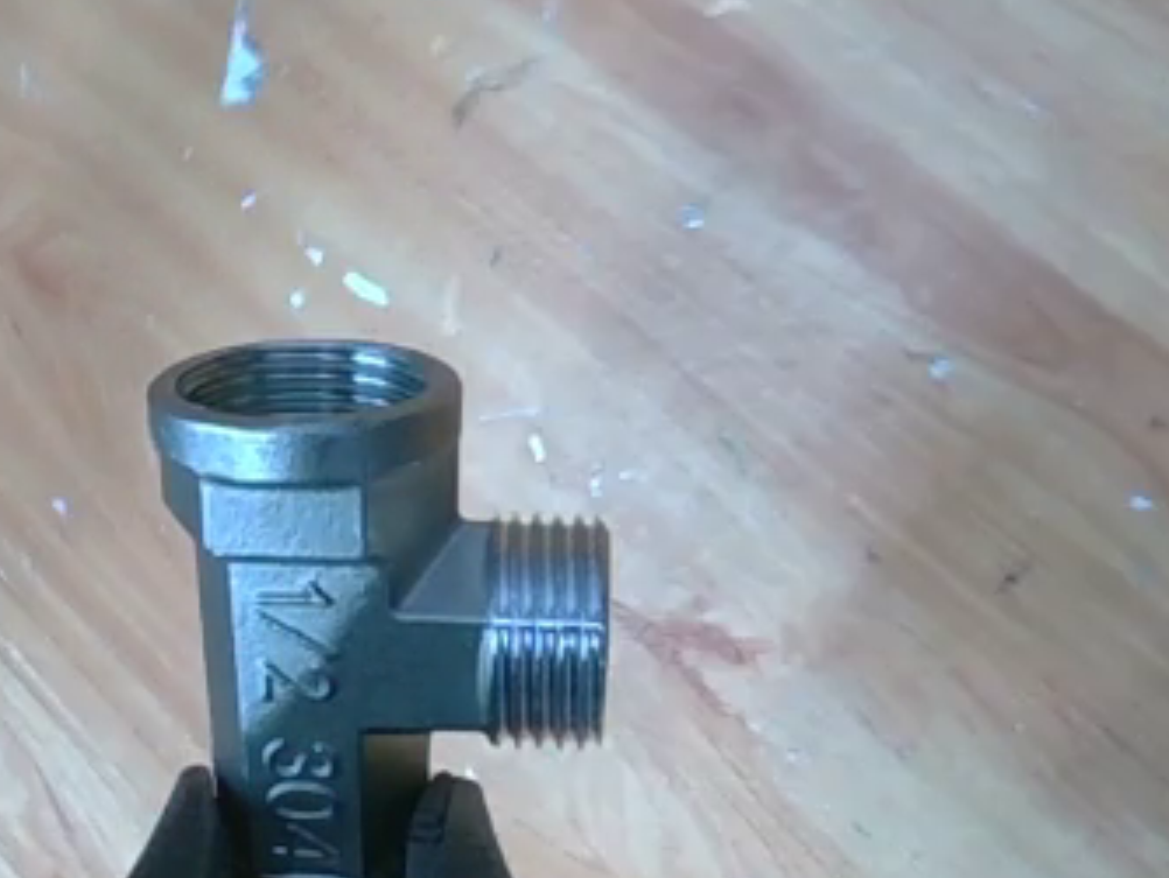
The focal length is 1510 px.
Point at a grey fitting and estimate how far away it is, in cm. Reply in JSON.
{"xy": [407, 624], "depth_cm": 12.0}
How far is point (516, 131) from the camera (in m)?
0.218
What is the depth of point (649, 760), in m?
0.226
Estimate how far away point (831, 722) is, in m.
0.210
